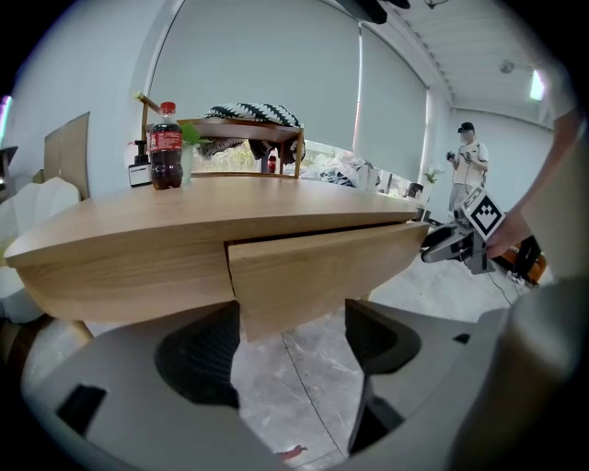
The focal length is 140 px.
Estimate depth: the striped cloth at (253,114). Answer: roughly 15.8 inches
Can you tell how far the drawer at (312,271) is from the camera? Answer: roughly 3.9 inches
What is the depth value of the spot at (303,217)? Answer: roughly 4.4 inches
How much distance separates the camera from the spot at (391,281)? Answer: roughly 27.7 inches
